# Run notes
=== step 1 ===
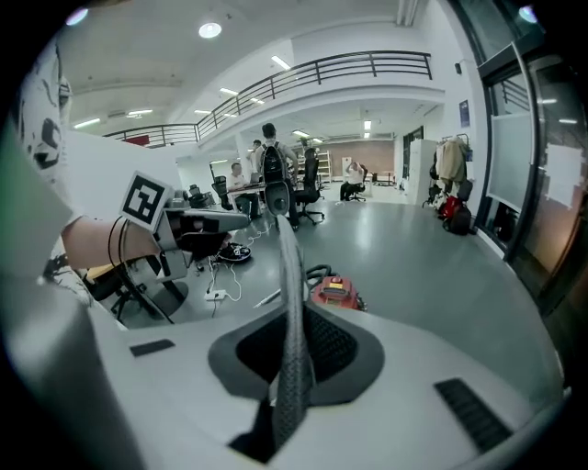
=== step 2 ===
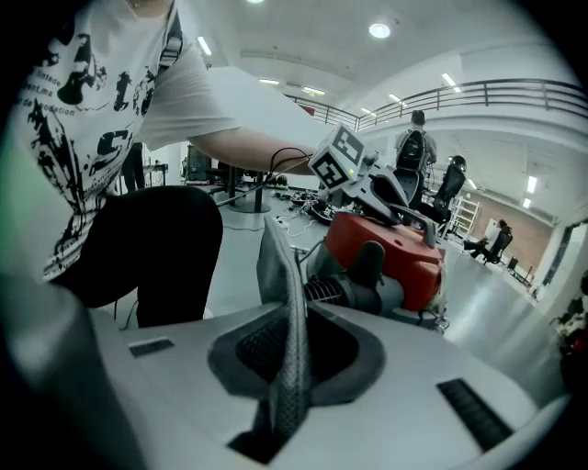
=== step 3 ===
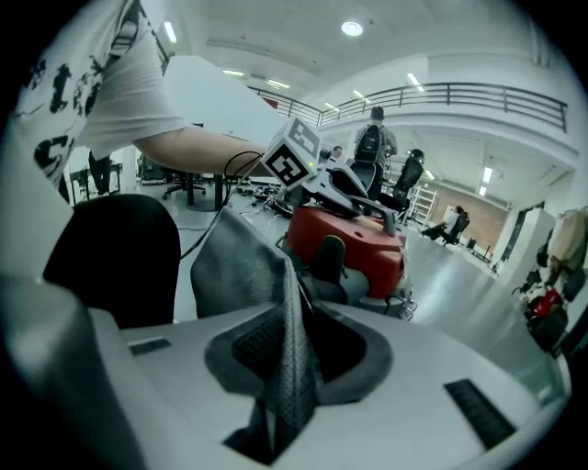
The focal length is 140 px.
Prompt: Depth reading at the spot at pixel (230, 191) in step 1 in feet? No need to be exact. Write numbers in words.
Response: Eight feet.

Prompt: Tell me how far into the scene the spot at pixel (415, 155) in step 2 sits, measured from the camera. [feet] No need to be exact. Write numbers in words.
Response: Four feet.

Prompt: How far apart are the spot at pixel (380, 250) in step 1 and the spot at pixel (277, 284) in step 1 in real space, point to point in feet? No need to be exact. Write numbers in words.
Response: Four feet.

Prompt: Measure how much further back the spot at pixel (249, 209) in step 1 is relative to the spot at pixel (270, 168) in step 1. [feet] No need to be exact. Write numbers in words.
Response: Four feet.

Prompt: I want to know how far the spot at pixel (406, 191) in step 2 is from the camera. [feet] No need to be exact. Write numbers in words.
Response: Four feet.

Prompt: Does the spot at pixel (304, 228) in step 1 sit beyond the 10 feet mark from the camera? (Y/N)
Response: N.

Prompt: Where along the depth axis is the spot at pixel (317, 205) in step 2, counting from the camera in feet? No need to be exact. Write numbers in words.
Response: Six feet.

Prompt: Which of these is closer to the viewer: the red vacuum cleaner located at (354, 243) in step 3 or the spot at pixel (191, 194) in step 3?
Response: The red vacuum cleaner located at (354, 243) in step 3.

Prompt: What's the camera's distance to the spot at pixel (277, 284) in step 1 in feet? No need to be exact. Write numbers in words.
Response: Four feet.

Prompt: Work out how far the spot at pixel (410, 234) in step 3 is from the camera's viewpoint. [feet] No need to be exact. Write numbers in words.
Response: Seven feet.

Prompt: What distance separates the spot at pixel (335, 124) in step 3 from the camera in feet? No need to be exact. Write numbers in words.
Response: Fourteen feet.

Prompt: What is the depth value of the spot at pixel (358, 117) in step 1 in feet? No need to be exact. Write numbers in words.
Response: Eleven feet.

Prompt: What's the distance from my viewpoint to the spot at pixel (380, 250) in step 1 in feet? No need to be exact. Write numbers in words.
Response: Five feet.

